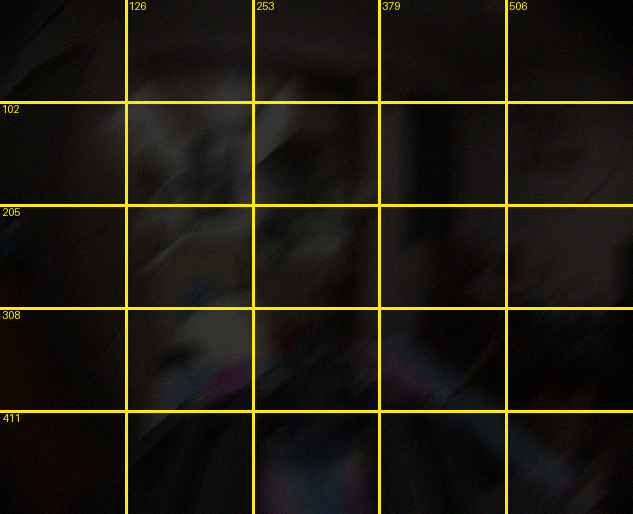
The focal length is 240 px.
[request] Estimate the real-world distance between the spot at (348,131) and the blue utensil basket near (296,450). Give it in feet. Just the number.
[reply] 5.7
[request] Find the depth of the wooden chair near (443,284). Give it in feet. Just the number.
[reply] 6.3
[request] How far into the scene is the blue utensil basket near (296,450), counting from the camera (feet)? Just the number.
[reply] 1.0
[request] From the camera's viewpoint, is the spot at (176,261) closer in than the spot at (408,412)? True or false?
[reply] False.
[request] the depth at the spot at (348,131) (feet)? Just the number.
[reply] 4.9
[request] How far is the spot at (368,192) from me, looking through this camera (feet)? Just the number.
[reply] 4.7
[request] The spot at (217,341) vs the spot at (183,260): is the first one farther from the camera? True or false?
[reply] False.
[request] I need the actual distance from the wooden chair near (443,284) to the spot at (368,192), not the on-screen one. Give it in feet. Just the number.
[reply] 3.6
